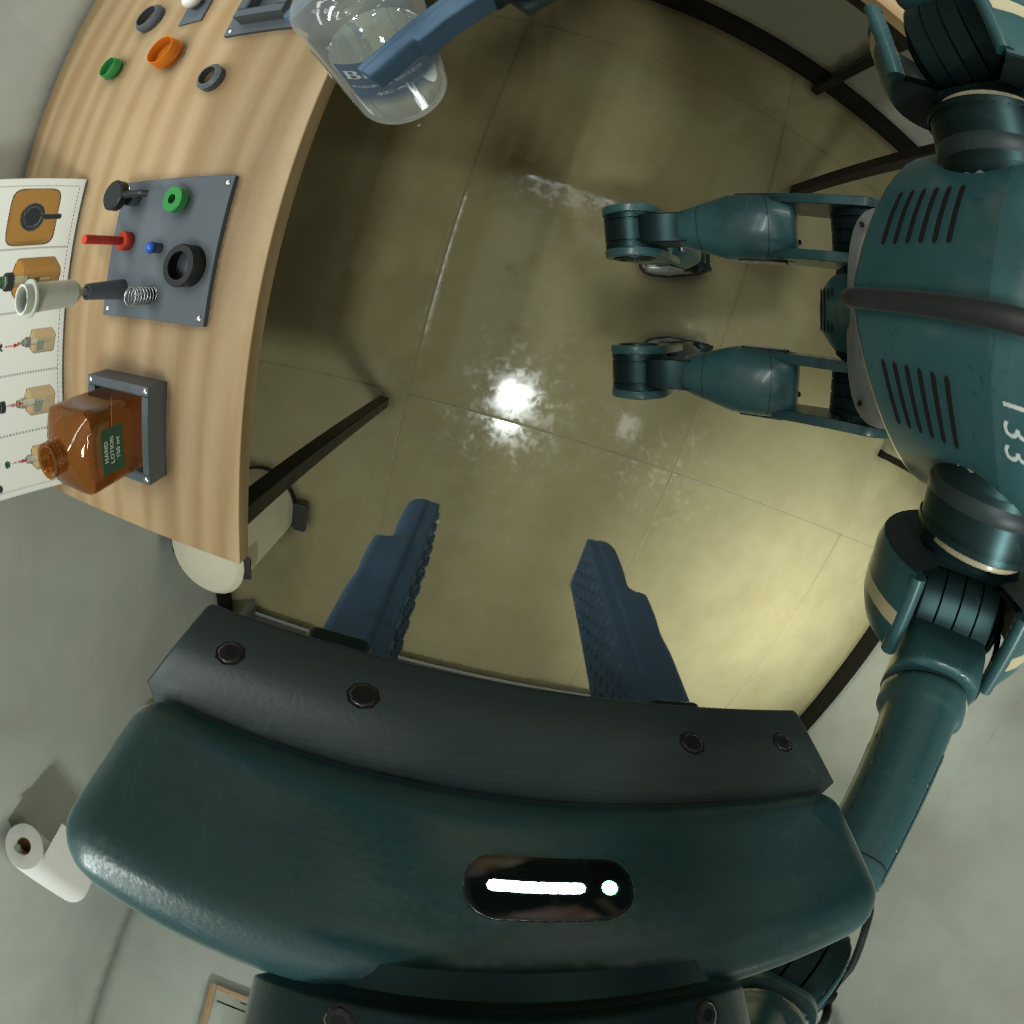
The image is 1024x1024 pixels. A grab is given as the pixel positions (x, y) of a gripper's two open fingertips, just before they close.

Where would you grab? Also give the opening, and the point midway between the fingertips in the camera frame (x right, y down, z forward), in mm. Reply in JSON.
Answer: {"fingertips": [[151, 76], [190, 44]], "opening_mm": 61, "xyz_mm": [-390, -516, 194]}

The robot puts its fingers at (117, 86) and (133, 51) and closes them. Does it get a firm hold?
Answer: No

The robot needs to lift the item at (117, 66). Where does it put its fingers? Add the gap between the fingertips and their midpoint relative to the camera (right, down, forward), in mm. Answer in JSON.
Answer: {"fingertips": [[104, 86], [126, 53]], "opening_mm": 52, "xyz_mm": [-502, -559, 175]}

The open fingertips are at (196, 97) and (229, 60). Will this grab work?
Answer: Yes

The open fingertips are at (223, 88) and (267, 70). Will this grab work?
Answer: No

